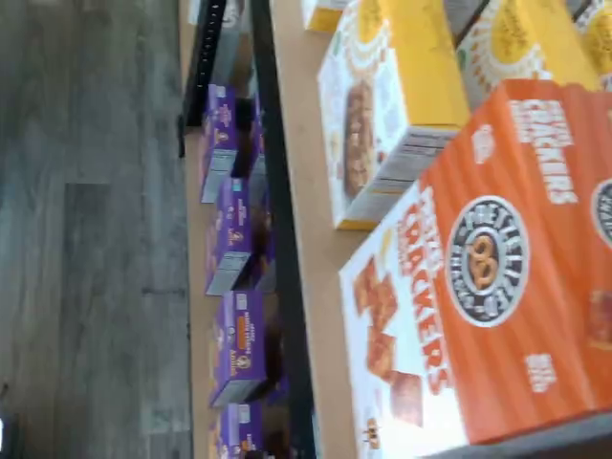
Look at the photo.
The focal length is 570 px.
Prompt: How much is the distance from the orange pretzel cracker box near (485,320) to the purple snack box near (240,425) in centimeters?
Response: 62.0

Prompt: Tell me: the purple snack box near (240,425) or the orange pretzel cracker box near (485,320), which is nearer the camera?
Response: orange pretzel cracker box

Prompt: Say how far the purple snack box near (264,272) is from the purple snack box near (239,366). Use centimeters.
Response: 22.7

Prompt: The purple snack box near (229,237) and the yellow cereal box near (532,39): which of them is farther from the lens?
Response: purple snack box

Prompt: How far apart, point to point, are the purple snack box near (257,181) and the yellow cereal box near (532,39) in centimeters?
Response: 71.4

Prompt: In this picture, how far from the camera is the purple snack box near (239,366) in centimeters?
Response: 83.5

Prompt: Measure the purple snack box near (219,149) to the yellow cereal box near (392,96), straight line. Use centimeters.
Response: 66.9

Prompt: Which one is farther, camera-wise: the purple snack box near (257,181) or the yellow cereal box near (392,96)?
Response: purple snack box

